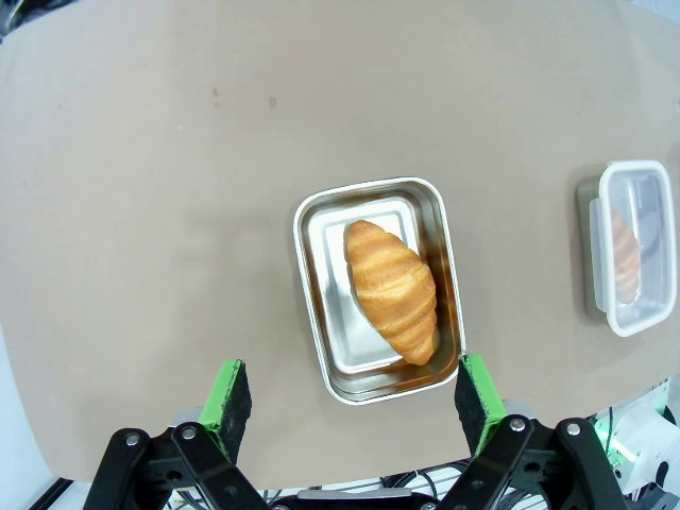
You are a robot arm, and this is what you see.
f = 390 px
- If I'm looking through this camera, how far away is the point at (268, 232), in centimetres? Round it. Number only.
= 36
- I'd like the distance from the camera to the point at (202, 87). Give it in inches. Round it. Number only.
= 13
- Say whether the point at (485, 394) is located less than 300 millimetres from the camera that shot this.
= yes
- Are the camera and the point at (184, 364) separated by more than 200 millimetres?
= yes
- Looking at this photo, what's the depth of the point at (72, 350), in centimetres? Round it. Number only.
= 35
